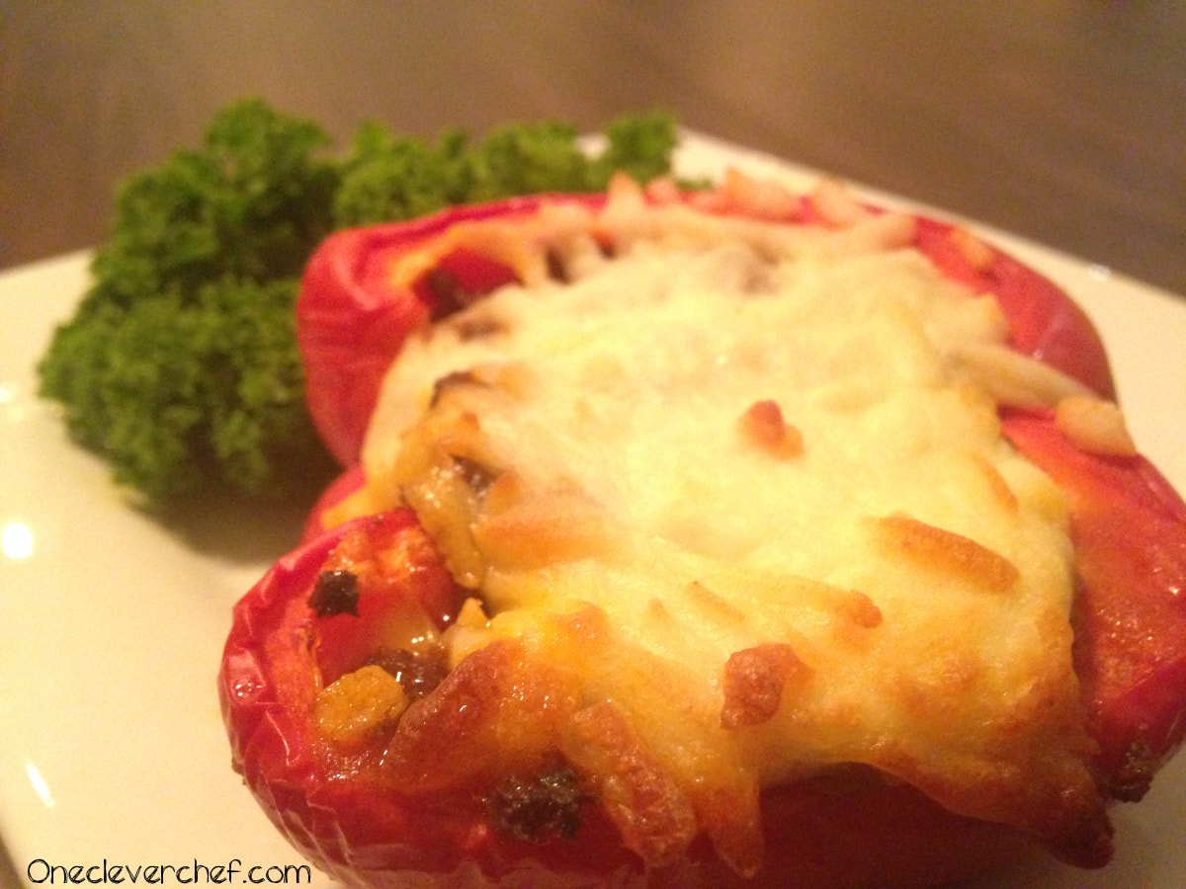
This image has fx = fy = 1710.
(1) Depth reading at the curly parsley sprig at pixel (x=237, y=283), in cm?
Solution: 20.5 cm
